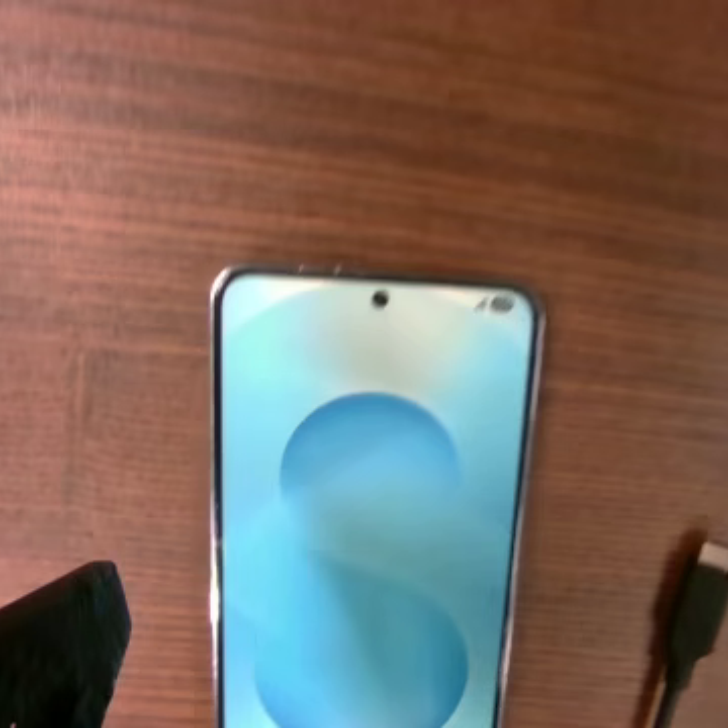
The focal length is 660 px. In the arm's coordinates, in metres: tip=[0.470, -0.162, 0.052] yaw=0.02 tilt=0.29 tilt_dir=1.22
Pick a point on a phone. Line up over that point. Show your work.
Phone: at (379, 367)
Where the gripper would land: (420, 472)
Error right in the picture ≈ -0.009 m
Error up in the picture ≈ 0.024 m
Picture right, in the arm's axes = (cos(yaw), sin(yaw)) = (cos(0.02), sin(0.02)) = (1.000, 0.020)
Picture up, in the arm's axes = (-sin(yaw), cos(yaw)) = (-0.020, 1.000)
Move = error right * picture right + error up * picture up = -0.009 * (1.000, 0.020) + 0.024 * (-0.020, 1.000) = (-0.009, 0.024) m
Goal = tip + move = (0.470, -0.162) + (-0.009, 0.024) = (0.461, -0.138) m
Length of the move = sqrt((-0.009)^2 + 0.024^2) = 0.026 m
Already lined up (within 0.02 m)? 0.026 >= 0.02, so no
